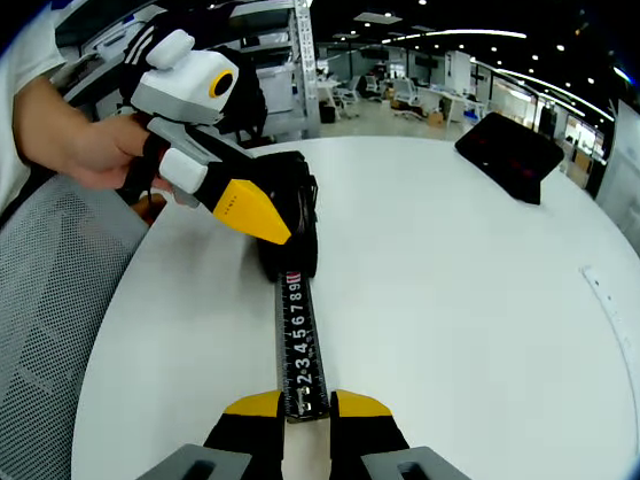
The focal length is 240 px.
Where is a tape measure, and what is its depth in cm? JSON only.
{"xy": [298, 350], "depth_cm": 13.7}
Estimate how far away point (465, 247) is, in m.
0.205
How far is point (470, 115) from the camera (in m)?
2.851
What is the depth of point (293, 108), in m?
1.020
